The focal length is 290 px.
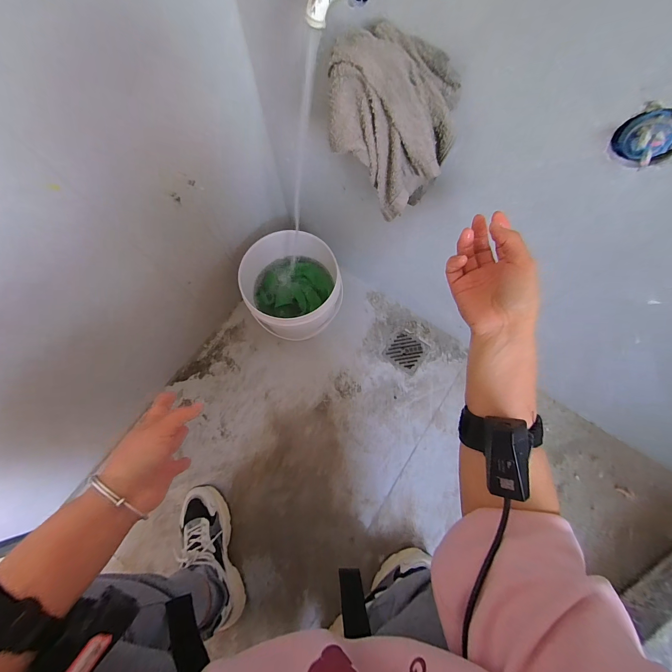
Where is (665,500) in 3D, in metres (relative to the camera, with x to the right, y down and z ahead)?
(0.726, 0.363, 0.642)

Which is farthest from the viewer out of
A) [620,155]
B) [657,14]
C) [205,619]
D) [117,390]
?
[117,390]

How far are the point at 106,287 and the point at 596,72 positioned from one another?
64.7cm

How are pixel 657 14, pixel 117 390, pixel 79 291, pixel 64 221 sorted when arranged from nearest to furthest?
pixel 657 14 < pixel 64 221 < pixel 79 291 < pixel 117 390

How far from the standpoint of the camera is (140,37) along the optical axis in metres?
0.33

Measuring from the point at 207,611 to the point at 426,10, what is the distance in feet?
2.90

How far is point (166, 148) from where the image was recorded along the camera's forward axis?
0.42 m

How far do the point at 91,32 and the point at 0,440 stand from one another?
579mm

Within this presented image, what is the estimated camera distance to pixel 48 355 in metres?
0.45

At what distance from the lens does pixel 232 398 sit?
729 millimetres

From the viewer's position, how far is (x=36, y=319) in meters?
0.41

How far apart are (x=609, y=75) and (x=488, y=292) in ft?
0.66

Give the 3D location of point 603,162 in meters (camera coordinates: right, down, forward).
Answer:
(0.273, -0.177, 0.298)

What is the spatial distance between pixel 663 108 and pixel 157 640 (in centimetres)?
78.6

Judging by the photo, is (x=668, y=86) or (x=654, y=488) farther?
(x=654, y=488)

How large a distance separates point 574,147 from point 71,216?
1.938ft

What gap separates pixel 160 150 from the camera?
418 millimetres

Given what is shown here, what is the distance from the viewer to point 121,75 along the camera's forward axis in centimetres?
34.0

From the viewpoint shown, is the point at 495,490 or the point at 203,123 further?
the point at 203,123

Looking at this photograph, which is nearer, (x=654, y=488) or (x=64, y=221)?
(x=64, y=221)

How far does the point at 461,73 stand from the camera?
11.93 inches

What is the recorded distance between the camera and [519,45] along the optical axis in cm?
26.8

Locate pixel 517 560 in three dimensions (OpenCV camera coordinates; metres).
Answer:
(0.152, 0.188, 0.244)
